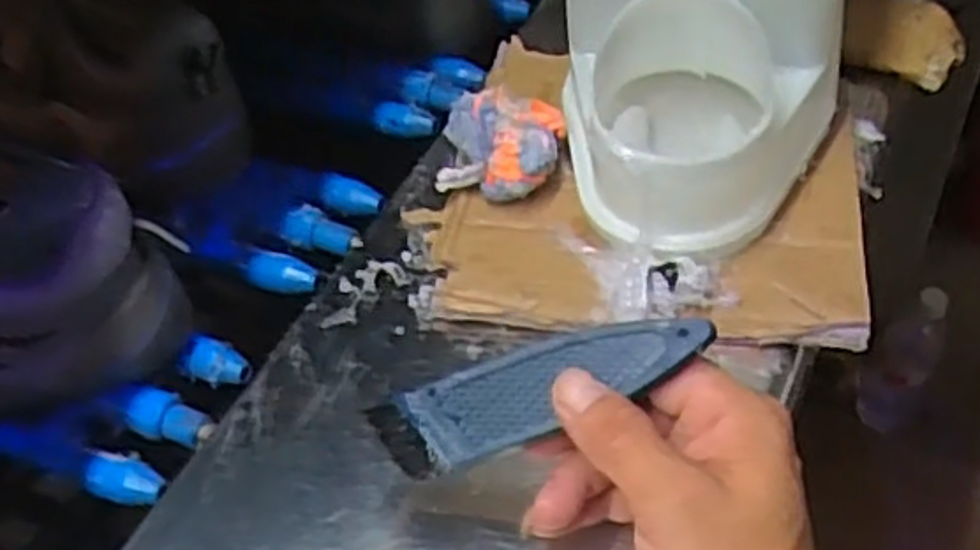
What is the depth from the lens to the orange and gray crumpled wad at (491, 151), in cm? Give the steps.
Opposite edges: (442, 134), (564, 134)
True size across the line of sight ~ 6.3 cm
Apparent size = 564 - 442 = 122 px
Focal length ~ 1040 px
Depth = focal length * true size / apparent size = 1040 * 6.3 / 122 = 53.7 cm
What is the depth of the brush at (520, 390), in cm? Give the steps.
Opposite edges: (388, 449), (712, 321)
True size across the line of sight ~ 12.7 cm
Apparent size = sqrt((712 - 388)**2 + (449 - 321)**2) = 348 px
Depth = focal length * true size / apparent size = 1040 * 12.7 / 348 = 38.0 cm
